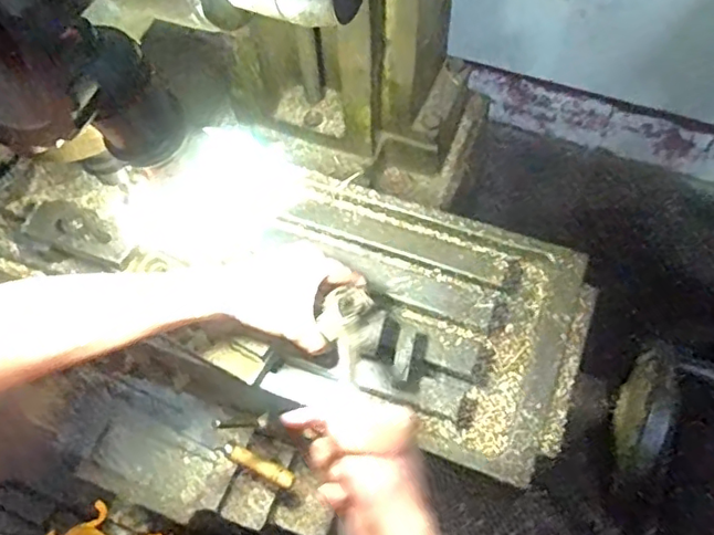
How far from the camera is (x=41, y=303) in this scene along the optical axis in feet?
1.39

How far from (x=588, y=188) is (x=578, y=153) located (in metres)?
0.28

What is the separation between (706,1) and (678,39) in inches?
3.96

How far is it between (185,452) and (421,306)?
334mm

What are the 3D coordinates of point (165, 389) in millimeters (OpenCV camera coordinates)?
(-230, 147, 767)

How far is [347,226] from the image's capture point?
672mm

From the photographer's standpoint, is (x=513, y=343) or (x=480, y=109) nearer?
(x=513, y=343)

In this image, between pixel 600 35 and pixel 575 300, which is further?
pixel 600 35

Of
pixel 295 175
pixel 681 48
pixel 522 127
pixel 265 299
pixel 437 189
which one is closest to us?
pixel 265 299

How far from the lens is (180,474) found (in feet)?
2.38

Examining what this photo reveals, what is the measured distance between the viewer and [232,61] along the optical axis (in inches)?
32.97

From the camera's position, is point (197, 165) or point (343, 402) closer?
point (343, 402)

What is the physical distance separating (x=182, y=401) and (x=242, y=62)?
1.445ft

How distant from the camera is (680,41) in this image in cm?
134.9

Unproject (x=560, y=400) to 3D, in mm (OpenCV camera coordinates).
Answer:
(182, 119, 571)

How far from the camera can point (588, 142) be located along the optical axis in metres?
1.72

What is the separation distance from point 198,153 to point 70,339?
31.8cm

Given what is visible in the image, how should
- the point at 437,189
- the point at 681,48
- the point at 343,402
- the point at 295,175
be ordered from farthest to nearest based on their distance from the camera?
the point at 681,48, the point at 437,189, the point at 295,175, the point at 343,402

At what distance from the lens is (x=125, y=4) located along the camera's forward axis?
13.52 inches

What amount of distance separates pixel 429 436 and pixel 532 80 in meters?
1.28

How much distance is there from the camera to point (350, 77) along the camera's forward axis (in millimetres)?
796

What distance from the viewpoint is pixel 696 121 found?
1.50 m

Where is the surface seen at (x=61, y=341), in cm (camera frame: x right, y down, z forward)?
(-19.8, 4.9, 42.8)
